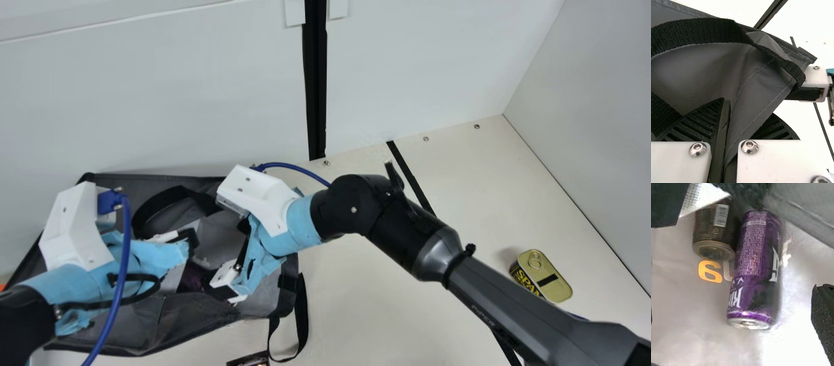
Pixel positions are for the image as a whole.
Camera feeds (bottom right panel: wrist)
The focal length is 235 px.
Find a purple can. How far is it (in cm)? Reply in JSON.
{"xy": [756, 268], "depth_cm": 28.2}
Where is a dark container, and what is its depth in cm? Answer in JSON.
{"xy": [713, 232], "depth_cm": 31.2}
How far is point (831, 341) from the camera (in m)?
0.090
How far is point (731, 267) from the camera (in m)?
0.336
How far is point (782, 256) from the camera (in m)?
0.316
